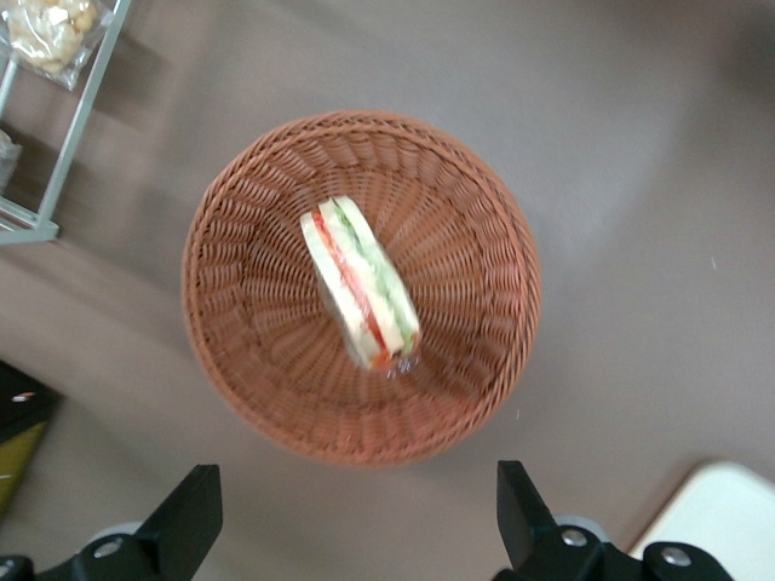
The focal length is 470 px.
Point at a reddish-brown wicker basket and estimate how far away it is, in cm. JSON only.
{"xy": [242, 316], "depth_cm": 43.5}
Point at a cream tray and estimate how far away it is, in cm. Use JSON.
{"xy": [727, 521], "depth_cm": 45.7}
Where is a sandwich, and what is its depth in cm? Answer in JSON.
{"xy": [360, 286], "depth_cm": 33.4}
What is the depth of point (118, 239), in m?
0.439
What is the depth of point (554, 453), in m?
0.456
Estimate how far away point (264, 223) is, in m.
0.422
